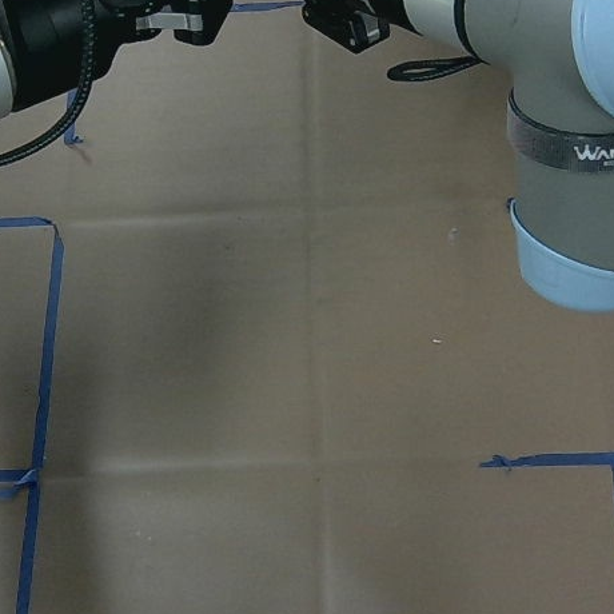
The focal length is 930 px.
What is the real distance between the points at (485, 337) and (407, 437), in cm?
11.4
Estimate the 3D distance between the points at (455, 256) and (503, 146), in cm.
12.6
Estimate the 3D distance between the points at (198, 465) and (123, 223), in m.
0.242
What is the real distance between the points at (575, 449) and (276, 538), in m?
0.260
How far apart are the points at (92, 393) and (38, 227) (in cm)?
17.6
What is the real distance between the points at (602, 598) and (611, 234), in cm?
41.2
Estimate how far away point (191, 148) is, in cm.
92.2
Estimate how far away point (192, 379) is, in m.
0.825
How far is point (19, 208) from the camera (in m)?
0.904
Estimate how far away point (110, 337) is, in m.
0.842
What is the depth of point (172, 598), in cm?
74.9
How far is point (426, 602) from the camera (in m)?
0.738
